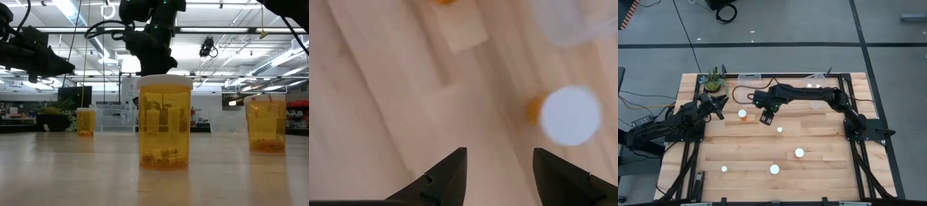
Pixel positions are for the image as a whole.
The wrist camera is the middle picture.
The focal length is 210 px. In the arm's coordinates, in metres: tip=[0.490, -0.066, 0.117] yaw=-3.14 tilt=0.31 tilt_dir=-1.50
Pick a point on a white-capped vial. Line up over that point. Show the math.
White-capped vial: at (571, 115)
Where the gripper would land: (494, 131)
Offset right in the image ≈ 0.055 m
Offset up in the image ≈ 0.019 m
Image right, in the arm's axes = (cos(yaw), sin(yaw)) = (cos(-3.14), sin(-3.14)) = (-1.000, -0.002)
Image up, in the arm's axes = (-sin(yaw), cos(yaw)) = (0.002, -1.000)
Move = offset right × image right + offset up × image up = 0.055 × (-1.000, -0.002) + 0.019 × (0.002, -1.000) = (-0.055, -0.019) m
Target = tip + move = (0.490, -0.066) + (-0.055, -0.019) = (0.435, -0.085) m
Length of the move = √((-0.055)² + (-0.019)²) = 0.058 m
Lined up before the move (within 0.02 m)? 0.058 ≥ 0.02, so no
